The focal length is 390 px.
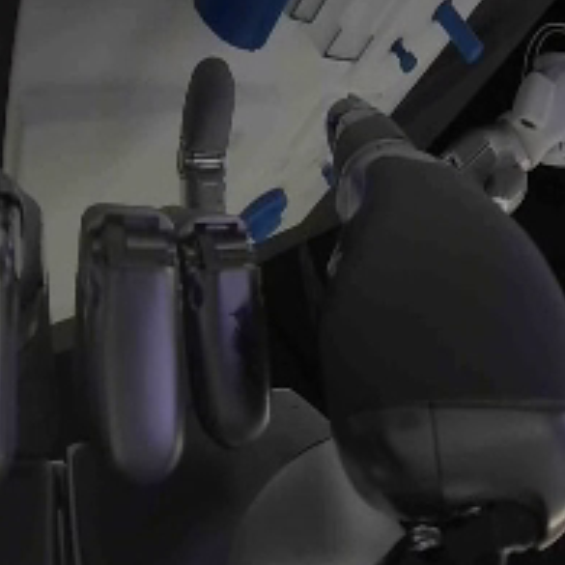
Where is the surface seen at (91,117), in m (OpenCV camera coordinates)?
(-0.078, -0.051, 0.139)

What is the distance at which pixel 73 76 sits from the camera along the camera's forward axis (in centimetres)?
12.6

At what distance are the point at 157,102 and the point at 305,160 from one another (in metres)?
0.204

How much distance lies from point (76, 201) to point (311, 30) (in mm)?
134

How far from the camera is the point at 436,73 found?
0.397 meters

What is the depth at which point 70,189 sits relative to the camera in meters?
0.161

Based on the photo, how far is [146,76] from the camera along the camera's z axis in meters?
0.149

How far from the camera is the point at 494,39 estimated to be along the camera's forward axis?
44.1cm

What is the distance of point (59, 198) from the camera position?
159mm

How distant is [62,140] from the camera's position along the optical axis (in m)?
0.137

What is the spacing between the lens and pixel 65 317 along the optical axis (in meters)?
0.279

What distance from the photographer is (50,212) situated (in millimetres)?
162

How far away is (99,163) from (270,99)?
0.365 feet

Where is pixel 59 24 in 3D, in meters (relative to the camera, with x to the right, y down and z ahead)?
(-0.076, -0.066, 0.105)

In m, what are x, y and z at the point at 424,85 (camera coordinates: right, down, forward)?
(0.164, -0.173, 0.401)

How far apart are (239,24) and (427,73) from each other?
328 mm
